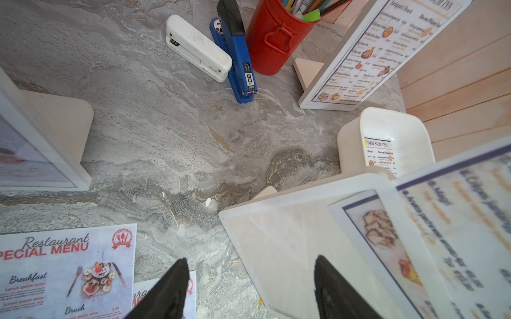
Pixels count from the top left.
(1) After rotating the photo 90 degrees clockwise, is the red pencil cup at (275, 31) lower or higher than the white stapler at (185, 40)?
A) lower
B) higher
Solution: A) lower
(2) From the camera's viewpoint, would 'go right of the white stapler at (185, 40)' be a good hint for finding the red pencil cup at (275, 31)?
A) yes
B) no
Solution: A) yes
